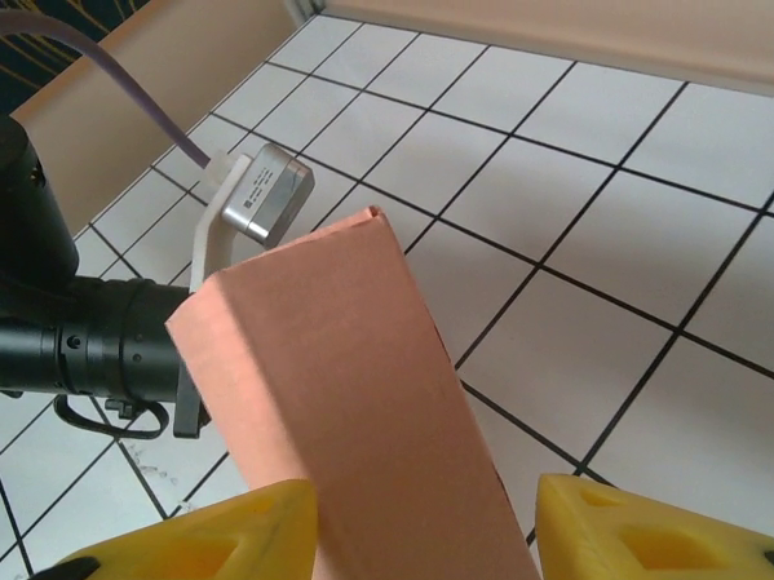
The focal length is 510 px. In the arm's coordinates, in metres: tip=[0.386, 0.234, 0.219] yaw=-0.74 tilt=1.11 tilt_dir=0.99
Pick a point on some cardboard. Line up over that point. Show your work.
Cardboard: at (308, 342)
Where the gripper would land: (460, 535)
Offset right in the image ≈ -0.021 m
Offset up in the image ≈ 0.030 m
Image right, in the arm's axes = (cos(yaw), sin(yaw)) = (cos(-0.74), sin(-0.74)) = (0.738, -0.674)
Image up, in the arm's axes = (-sin(yaw), cos(yaw)) = (0.674, 0.738)
Move = offset right * image right + offset up * image up = -0.021 * (0.738, -0.674) + 0.030 * (0.674, 0.738) = (0.005, 0.036) m
Goal = tip + move = (0.386, 0.234) + (0.005, 0.036) = (0.391, 0.270) m
Distance to move = sqrt(0.005^2 + 0.036^2) = 0.036 m
Lined up before the move (within 0.02 m)? 0.036 >= 0.02, so no
